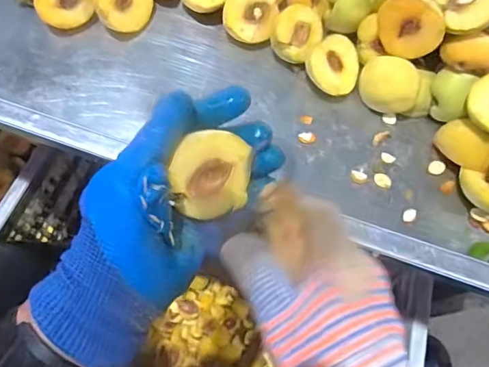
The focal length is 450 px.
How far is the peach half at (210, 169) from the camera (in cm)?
28.8
